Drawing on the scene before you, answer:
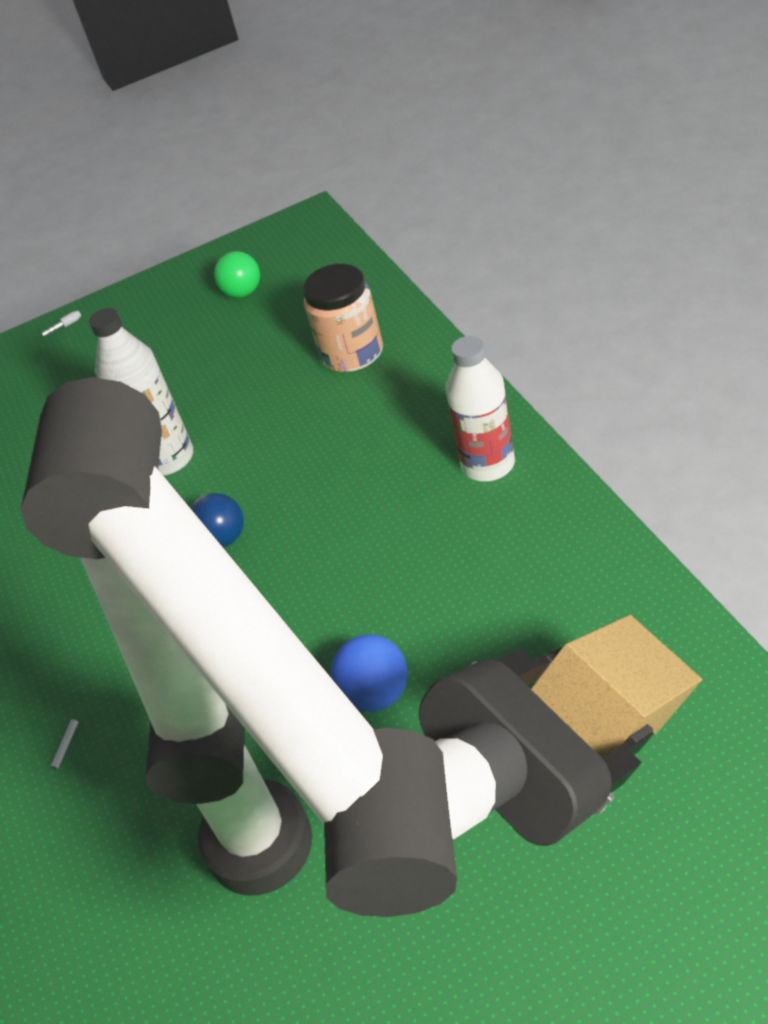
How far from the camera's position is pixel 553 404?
7.173 ft

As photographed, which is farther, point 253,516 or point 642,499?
point 642,499

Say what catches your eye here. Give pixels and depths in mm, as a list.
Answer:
- bottle [479, 412]: 1117 mm
- ball [237, 274]: 1438 mm

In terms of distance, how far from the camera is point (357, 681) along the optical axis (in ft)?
3.221

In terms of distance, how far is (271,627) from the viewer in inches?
23.99

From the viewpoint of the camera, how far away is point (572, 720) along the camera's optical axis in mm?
812

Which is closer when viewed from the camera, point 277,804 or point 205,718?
point 205,718

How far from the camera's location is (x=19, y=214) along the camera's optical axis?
303.3 cm

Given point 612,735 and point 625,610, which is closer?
point 612,735

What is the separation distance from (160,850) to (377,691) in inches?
8.81

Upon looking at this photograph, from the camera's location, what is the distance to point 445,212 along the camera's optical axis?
8.781 feet

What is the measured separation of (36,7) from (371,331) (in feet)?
10.652

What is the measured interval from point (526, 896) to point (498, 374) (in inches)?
19.04

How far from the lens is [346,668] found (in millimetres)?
987

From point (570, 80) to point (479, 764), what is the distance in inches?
104.75

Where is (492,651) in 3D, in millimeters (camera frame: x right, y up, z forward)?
(97, -125, 1046)

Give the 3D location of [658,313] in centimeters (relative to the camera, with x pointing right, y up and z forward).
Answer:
(54.2, 39.2, 230.4)

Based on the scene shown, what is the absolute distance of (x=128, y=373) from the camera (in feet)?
3.878
